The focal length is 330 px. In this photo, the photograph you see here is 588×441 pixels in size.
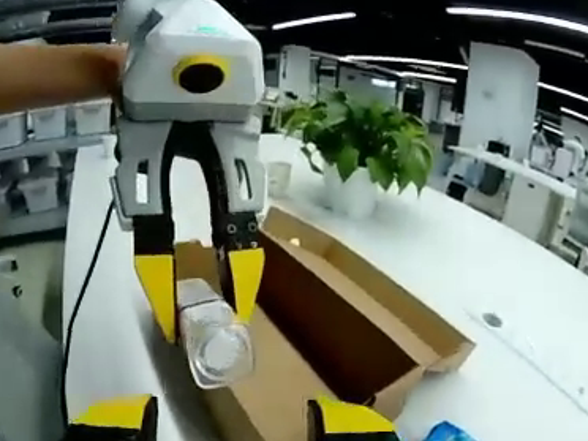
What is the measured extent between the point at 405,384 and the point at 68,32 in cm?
395.6

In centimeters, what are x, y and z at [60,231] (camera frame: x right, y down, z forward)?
(-181.0, 6.3, 216.5)

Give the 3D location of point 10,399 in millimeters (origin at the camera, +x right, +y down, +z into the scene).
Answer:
(-245, 159, 184)

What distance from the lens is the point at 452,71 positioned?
5.264 metres

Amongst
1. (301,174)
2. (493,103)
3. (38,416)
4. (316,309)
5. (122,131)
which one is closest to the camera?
(122,131)

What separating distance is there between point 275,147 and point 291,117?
2.570 ft

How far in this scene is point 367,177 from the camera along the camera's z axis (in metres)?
0.774

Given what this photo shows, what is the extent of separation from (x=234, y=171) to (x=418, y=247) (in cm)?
60.5

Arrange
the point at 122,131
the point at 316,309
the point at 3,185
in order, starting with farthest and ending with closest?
the point at 3,185
the point at 316,309
the point at 122,131

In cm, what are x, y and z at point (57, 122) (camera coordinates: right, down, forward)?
(-158.2, -72.2, 181.6)

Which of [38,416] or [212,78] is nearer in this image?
[212,78]

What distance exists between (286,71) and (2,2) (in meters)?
5.345

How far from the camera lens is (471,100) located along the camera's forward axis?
192.53 inches

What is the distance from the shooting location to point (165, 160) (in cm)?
17.9

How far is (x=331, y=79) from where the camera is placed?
6.203 metres

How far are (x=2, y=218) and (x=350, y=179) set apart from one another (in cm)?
165.7

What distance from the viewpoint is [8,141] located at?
5.213 ft

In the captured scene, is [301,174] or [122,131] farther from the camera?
[301,174]

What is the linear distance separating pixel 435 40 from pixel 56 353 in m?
6.645

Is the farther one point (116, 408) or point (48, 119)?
point (48, 119)

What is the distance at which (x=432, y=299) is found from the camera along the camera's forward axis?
51.7cm

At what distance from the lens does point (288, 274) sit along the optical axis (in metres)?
0.408

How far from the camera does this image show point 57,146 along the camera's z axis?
1771 millimetres
